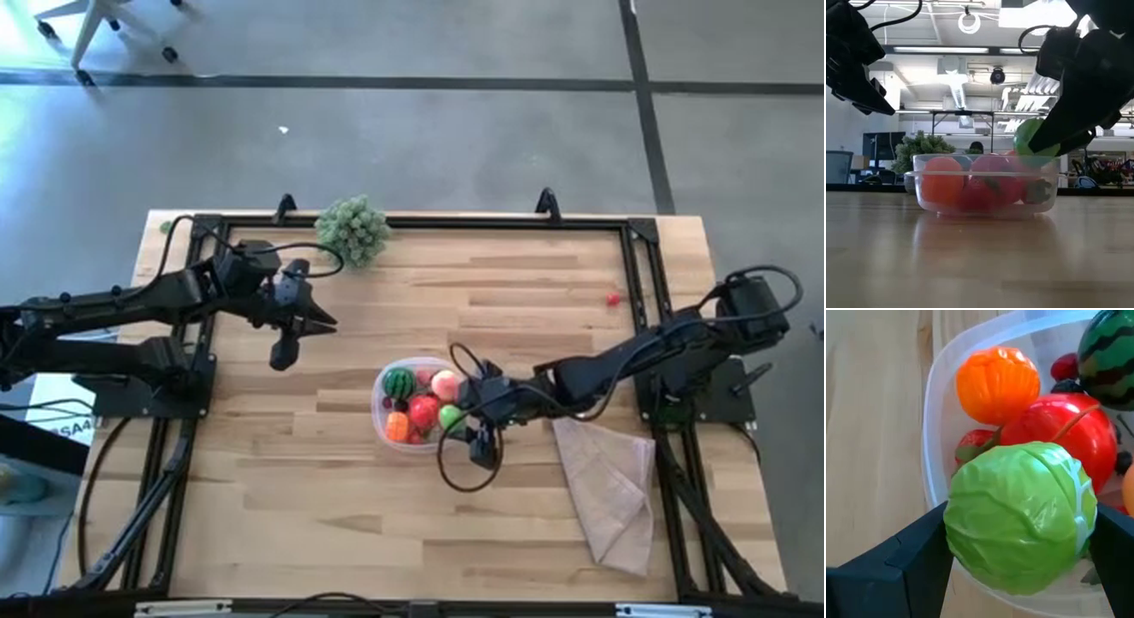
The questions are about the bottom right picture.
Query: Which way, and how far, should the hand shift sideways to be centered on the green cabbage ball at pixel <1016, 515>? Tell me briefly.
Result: 0.5 centimetres left.
